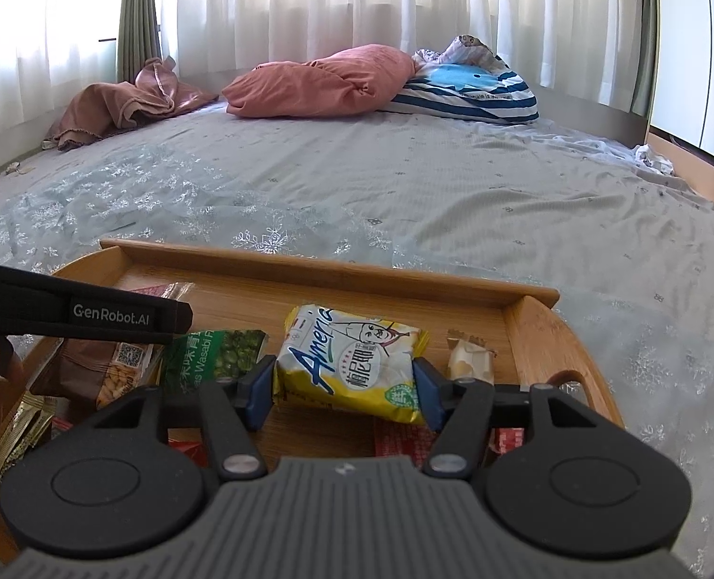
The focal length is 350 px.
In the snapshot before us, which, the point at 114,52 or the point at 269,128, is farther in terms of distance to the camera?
the point at 114,52

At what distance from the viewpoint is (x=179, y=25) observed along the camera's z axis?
115.8cm

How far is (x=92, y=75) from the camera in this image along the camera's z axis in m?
0.991

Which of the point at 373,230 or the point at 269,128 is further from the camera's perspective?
the point at 269,128

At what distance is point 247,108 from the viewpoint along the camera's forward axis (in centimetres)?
83.5

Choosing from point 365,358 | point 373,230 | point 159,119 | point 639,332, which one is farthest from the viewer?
point 159,119

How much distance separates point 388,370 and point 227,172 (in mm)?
439

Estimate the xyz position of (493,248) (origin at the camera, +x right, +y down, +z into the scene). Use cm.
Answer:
(13.3, -3.9, 32.5)

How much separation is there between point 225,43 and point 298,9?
36.7 centimetres

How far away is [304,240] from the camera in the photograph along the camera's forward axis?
0.978 ft

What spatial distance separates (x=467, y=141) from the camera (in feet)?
2.315

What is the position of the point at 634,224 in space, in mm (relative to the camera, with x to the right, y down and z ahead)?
(421, -94, 407)

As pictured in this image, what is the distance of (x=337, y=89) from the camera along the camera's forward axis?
0.795 m

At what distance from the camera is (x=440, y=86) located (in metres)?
0.951

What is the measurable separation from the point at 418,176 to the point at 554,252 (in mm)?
229

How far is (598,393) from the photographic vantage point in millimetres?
142

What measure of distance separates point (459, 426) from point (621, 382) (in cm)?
19.5

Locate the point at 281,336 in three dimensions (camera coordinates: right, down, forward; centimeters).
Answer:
(-4.6, 2.8, 21.1)

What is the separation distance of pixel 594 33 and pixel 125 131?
185.3cm

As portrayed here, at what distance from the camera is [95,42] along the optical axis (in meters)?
0.932

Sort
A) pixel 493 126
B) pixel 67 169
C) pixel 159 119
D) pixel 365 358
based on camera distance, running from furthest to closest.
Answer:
pixel 159 119 > pixel 493 126 > pixel 67 169 > pixel 365 358

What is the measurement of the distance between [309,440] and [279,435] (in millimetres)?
15

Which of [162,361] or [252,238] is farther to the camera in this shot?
[252,238]
